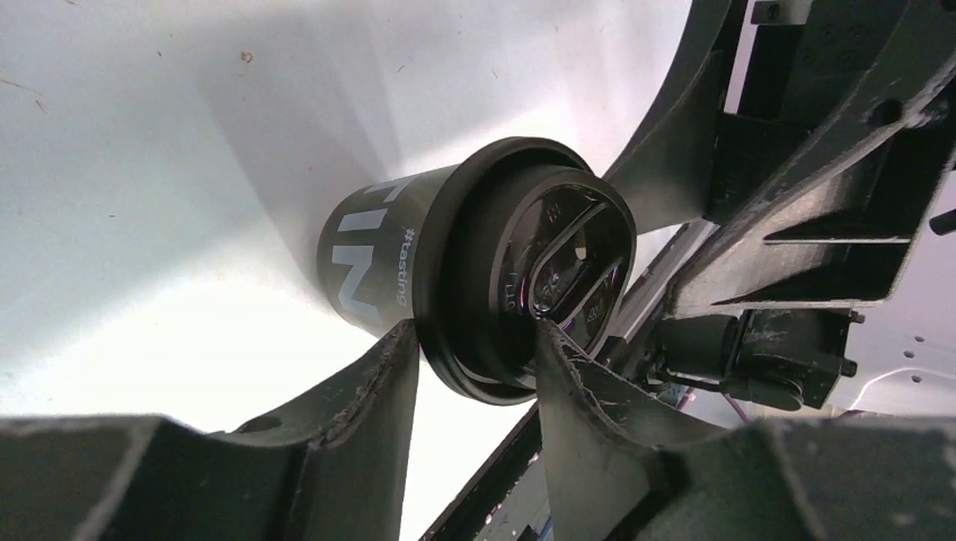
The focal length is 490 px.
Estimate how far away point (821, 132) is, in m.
0.148
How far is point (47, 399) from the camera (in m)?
0.146
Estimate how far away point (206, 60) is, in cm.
17.2
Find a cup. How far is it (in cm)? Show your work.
Pixel: (383, 259)
Opposite edges: (422, 347), (554, 142)
Size in the image = sqrt((554 - 422)^2 + (347 - 142)^2) = 244 px
Actual size: about 7.7 cm
Distance = focal length * actual size / size in the image = 490 * 7.7 / 244 = 15.5 cm
